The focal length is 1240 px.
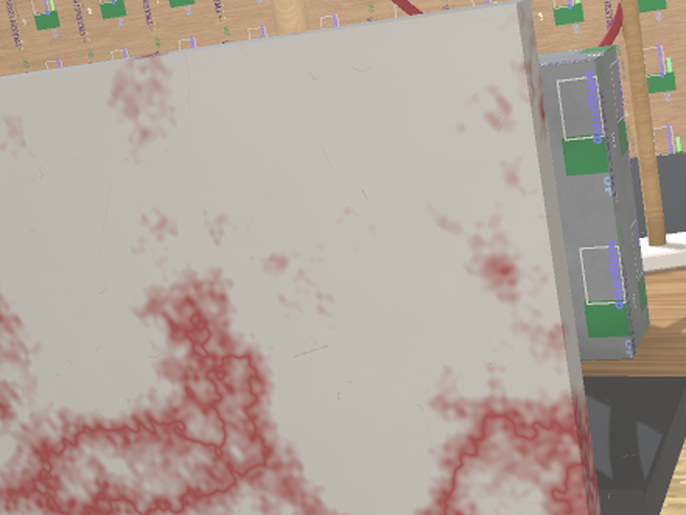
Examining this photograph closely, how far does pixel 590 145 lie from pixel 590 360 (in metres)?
0.148

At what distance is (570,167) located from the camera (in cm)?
80.5

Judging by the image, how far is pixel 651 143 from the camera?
1.005m

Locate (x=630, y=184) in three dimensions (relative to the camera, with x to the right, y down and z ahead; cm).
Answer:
(20.0, -5.1, 85.8)

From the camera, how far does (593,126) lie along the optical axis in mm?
791

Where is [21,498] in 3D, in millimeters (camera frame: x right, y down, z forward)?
(-157, 118, 610)

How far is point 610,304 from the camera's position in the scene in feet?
2.694

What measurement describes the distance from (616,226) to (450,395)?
1.119 feet

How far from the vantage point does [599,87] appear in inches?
30.95

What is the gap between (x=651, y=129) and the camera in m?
1.004

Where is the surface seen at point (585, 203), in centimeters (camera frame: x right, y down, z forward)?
(15.8, -3.6, 80.8)

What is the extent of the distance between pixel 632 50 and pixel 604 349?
0.281 meters

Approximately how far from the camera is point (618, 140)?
82.9 cm

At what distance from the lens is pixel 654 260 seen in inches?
39.66

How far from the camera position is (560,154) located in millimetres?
805
